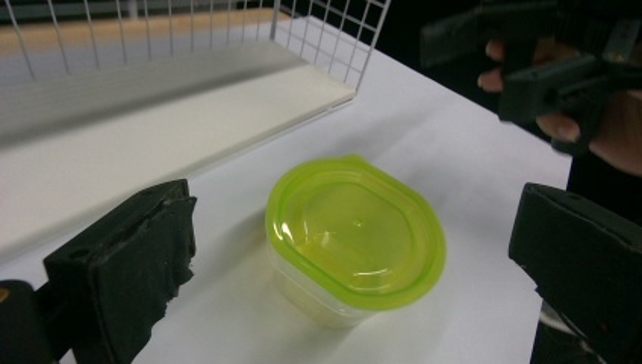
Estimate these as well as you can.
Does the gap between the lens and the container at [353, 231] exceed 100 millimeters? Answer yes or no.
yes

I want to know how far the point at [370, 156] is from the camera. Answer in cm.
34

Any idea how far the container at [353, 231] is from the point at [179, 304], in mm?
109

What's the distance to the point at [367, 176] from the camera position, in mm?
220

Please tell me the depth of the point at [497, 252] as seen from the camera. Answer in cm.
29

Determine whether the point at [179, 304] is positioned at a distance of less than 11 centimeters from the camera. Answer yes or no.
no

